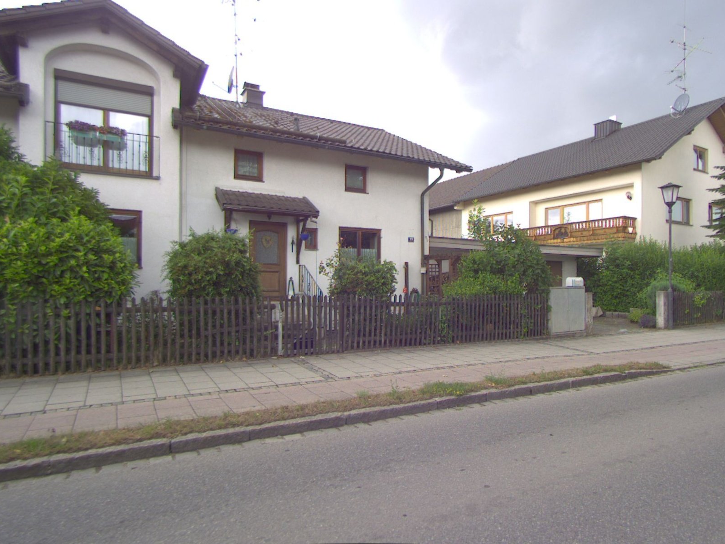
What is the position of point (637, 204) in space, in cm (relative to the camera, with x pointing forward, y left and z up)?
(2078, -1288, 305)

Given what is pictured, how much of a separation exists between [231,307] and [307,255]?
16.7 ft

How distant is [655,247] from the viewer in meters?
17.4

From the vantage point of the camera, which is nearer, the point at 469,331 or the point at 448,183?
the point at 469,331

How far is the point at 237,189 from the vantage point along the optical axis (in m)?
11.5

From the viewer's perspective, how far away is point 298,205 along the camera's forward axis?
37.9 feet

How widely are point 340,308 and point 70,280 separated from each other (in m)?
4.18

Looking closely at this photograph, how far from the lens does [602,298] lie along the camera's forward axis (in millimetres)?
18742

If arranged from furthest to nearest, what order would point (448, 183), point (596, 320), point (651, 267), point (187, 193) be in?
point (448, 183), point (651, 267), point (596, 320), point (187, 193)

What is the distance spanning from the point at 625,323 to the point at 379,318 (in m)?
9.59

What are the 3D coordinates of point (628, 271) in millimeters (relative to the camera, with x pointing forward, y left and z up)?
(17914, -10756, 3)

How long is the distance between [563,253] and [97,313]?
18.6 meters

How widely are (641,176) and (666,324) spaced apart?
405 inches

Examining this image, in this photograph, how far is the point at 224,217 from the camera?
11318 mm

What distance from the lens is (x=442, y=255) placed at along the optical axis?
14112mm

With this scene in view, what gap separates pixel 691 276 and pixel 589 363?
12.2 metres

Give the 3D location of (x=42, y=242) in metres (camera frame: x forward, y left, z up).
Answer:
(6.10, 4.33, 0.38)

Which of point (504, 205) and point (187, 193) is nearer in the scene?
point (187, 193)

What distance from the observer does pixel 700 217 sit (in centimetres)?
2373

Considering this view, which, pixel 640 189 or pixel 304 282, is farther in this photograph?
pixel 640 189

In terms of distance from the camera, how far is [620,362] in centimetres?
738

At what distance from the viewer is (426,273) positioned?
16.1m

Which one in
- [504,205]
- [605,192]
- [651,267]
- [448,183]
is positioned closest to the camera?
[651,267]
